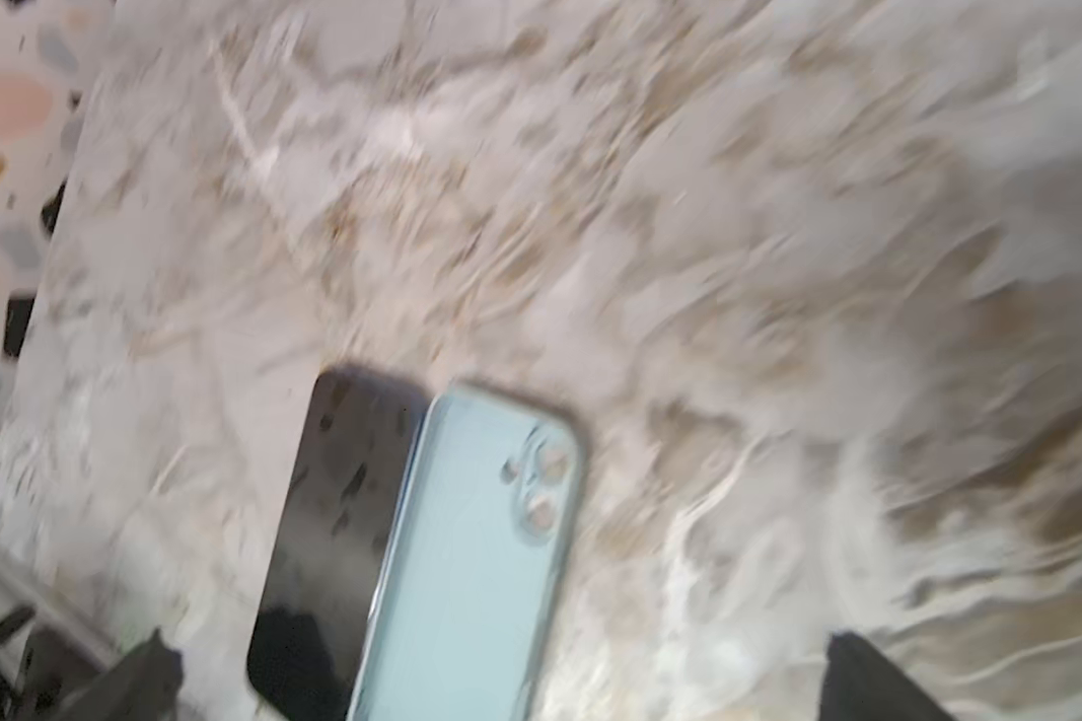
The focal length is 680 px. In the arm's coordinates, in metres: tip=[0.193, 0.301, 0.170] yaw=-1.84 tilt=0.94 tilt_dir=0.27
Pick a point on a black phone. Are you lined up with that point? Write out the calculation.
Black phone: at (335, 558)
Going straight down, the gripper lands at: (772, 579)
Gap right in the image ≈ -0.187 m
Gap up in the image ≈ 0.000 m
Image right, in the arm's axes = (cos(yaw), sin(yaw)) = (cos(-1.84), sin(-1.84)) = (-0.266, -0.964)
Image up, in the arm's axes = (-sin(yaw), cos(yaw)) = (0.964, -0.266)
Move = gap right * image right + gap up * image up = -0.187 * (-0.266, -0.964) + 0.000 * (0.964, -0.266) = (0.050, 0.180) m
Goal = tip + move = (0.193, 0.301) + (0.050, 0.180) = (0.243, 0.481) m
Distance to move = sqrt(0.050^2 + 0.180^2) = 0.187 m
Lined up (within 0.02 m)? 0.187 >= 0.02, so no
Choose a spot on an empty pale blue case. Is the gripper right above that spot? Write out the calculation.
Empty pale blue case: at (466, 608)
Going straight down, the gripper lands at: (772, 579)
Gap right in the image ≈ -0.118 m
Gap up in the image ≈ -0.016 m
Image right, in the arm's axes = (cos(yaw), sin(yaw)) = (cos(-1.84), sin(-1.84)) = (-0.266, -0.964)
Image up, in the arm's axes = (-sin(yaw), cos(yaw)) = (0.964, -0.266)
Move = gap right * image right + gap up * image up = -0.118 * (-0.266, -0.964) + (-0.016) * (0.964, -0.266) = (0.016, 0.118) m
Goal = tip + move = (0.193, 0.301) + (0.016, 0.118) = (0.209, 0.419) m
Distance to move = sqrt(0.016^2 + 0.118^2) = 0.119 m
Lined up (within 0.02 m)? 0.119 >= 0.02, so no
